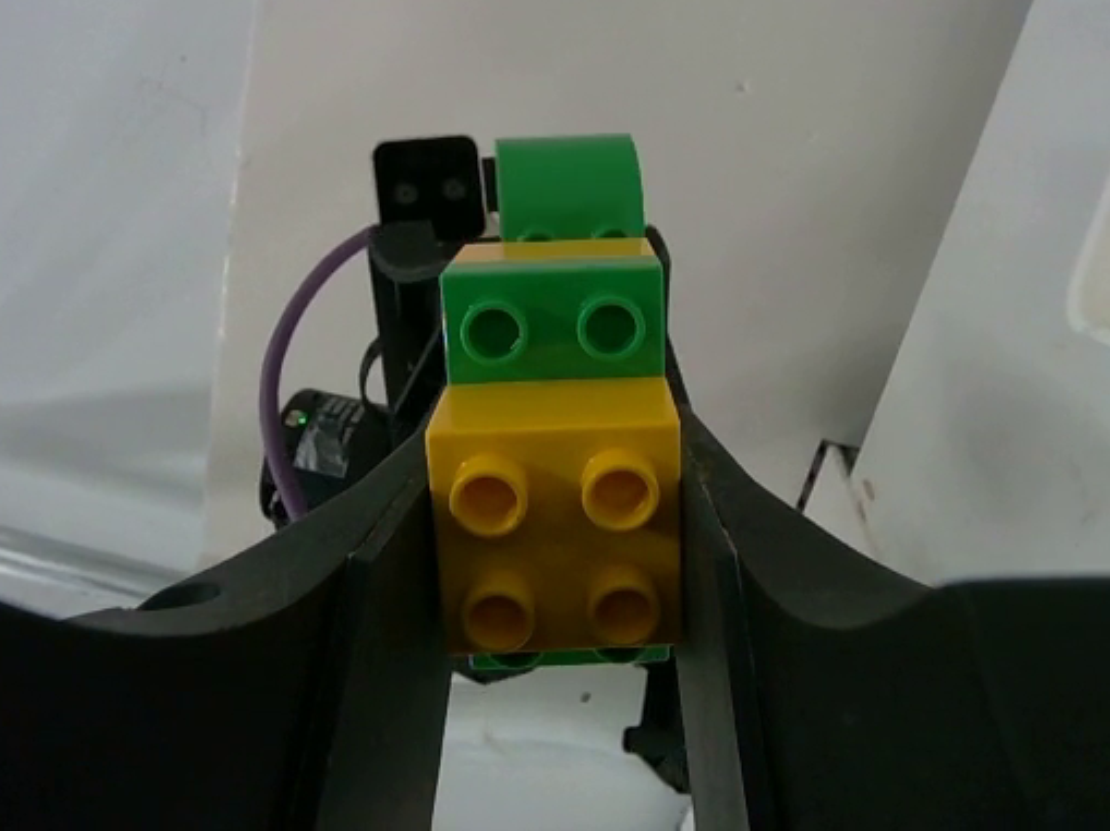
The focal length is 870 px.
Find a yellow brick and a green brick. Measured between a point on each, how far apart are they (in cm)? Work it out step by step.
Yellow brick: at (555, 472), depth ≈ 11.0 cm
Green brick: at (563, 186), depth ≈ 17.4 cm
Offset across the image ≈ 4.6 cm
Depth offset = 17.4 - 11.0 = 6.4 cm
Total distance = sqrt(offset across the image^2 + depth offset^2) = sqrt(4.6^2 + 6.4^2) = 7.9 cm
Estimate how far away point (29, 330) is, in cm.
82.0
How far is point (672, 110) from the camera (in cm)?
66.4
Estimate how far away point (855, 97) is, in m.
0.656
